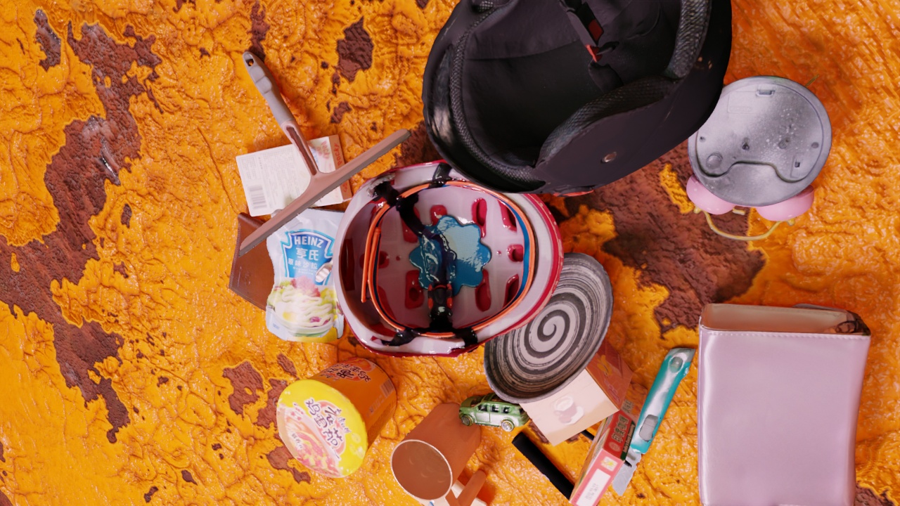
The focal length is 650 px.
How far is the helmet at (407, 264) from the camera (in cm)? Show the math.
Opposite edges: (333, 258), (562, 258)
Real size: about 25.7 cm
Size in the image = 562 - 333 = 229 px
Depth = focal length * real size / size in the image = 650 * 25.7 / 229 = 72.9 cm
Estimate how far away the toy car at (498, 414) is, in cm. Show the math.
Opposite edges: (459, 409), (529, 418)
Real size: about 8.8 cm
Size in the image = sqrt((529 - 459)^2 + (418 - 409)^2) = 71 px
Depth = focal length * real size / size in the image = 650 * 8.8 / 71 = 80.6 cm
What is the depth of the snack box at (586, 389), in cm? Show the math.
Opposite edges: (537, 431), (626, 363)
Real size: about 12.5 cm
Size in the image = sqrt((626 - 537)^2 + (431 - 363)^2) = 112 px
Depth = focal length * real size / size in the image = 650 * 12.5 / 112 = 72.5 cm
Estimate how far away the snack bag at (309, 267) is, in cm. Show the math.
Opposite edges: (308, 208), (307, 342)
Real size: about 17.9 cm
Size in the image = sqrt((308 - 307)^2 + (342 - 208)^2) = 134 px
Depth = focal length * real size / size in the image = 650 * 17.9 / 134 = 86.8 cm
